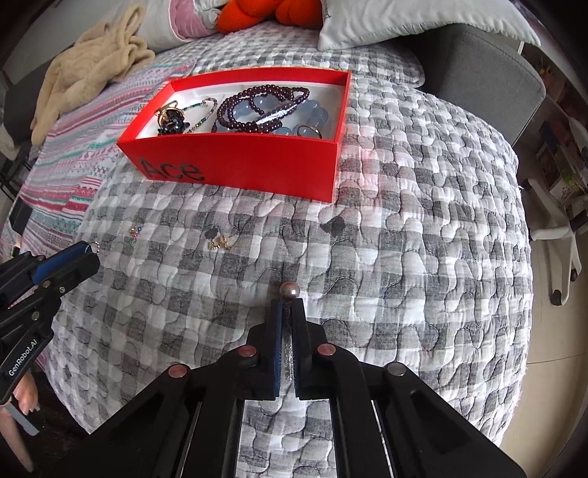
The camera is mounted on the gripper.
Is the spot at pixel <203, 322> less than 7 cm out from the lens?
Answer:
No.
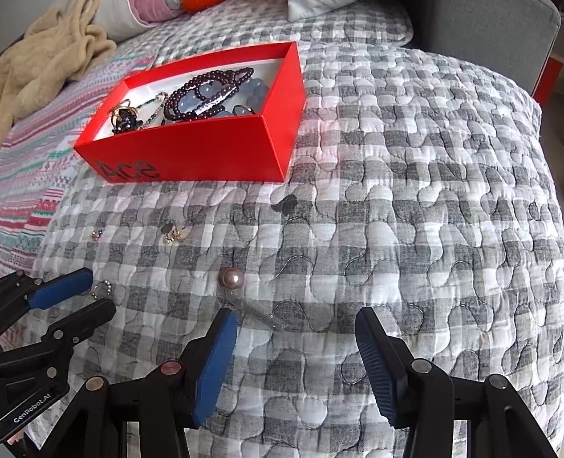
Is the spot at pixel <200, 201> less than 8 cm out from the lens?
Answer:
No.
